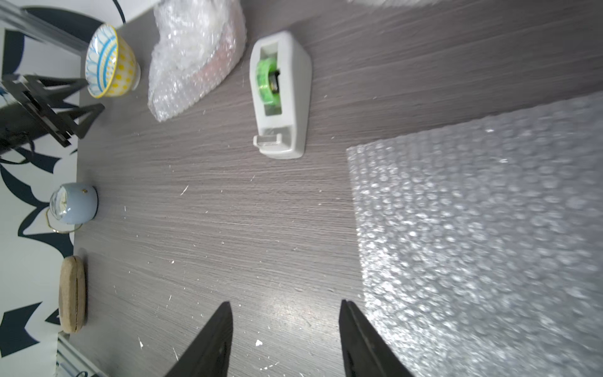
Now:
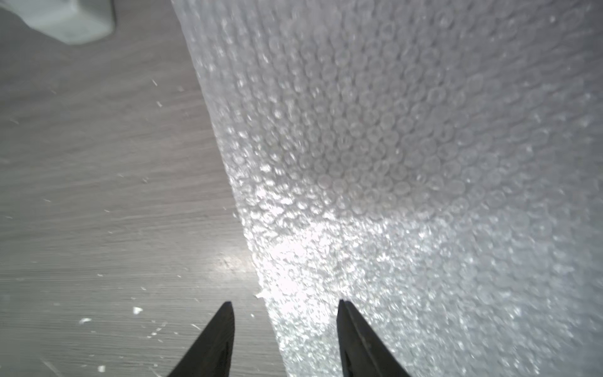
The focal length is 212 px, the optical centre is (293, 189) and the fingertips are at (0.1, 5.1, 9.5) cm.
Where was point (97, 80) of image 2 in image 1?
[281, 180]
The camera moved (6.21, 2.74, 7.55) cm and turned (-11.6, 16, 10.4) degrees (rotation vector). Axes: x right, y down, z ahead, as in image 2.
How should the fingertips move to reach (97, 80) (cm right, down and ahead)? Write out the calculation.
Same point in image 1: (281, 180)
Lens distortion: small
Without the rotation = (281, 180) rotated by (11.6, -16, -10.4) degrees = (212, 142)
Disparity in x = 212 − 97 = 115 px
Pixels from centre = 212 − 293 = -81 px
Depth = (focal length × move right − pixels from centre × move ahead) / disparity = (212 × 6.21 − (-81) × 7.55) / 115 = (1316.52 − (-611.55)) / 115 = 1928.07 / 115 = 16.8 cm
Right of the camera ≈ -15.6 cm
Down from the camera ≈ -8.1 cm
Offset = (right, down, depth) − fingertips = (-15.6, -8.1, 16.8) − (0.1, 5.1, 9.5) = (-15.7, -13.2, 7.3) cm
Would closing now pinch that exact spot? no
